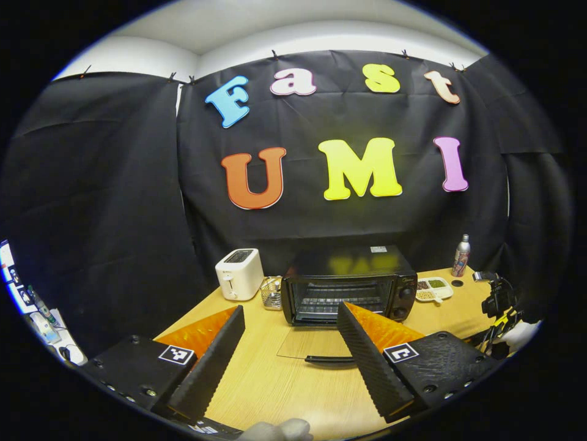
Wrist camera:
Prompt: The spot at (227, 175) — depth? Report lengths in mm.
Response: around 813 millimeters

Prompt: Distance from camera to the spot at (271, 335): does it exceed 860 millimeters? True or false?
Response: false

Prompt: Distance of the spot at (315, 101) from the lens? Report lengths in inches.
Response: around 28.1 inches

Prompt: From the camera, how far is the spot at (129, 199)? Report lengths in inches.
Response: around 22.0 inches

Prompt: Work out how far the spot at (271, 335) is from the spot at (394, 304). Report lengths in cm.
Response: around 32.5 centimeters

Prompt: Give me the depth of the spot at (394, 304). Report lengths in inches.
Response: around 14.6 inches

